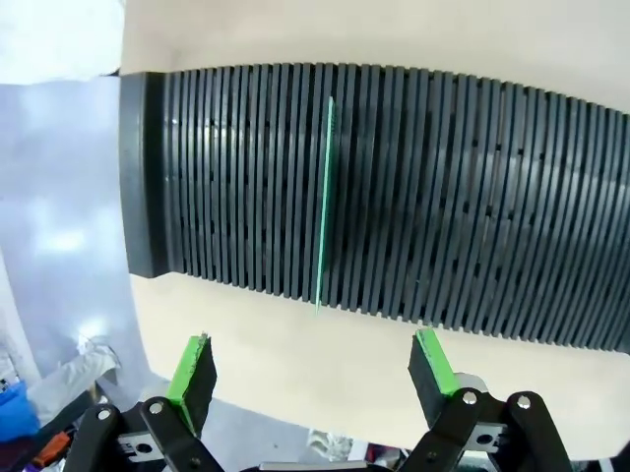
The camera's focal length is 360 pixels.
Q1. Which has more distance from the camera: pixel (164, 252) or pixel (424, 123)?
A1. Pixel (164, 252) lies farther out.

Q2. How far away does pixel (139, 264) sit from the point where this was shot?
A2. That's 0.30m.

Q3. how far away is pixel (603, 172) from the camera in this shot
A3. Close to 0.18m.

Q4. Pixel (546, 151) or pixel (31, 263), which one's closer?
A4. Pixel (546, 151) is nearer the lens.

